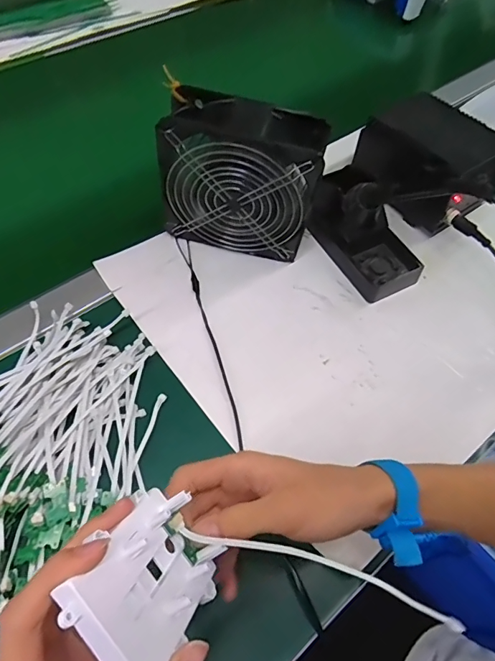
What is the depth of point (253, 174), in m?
0.424
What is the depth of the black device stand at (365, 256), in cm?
49.8
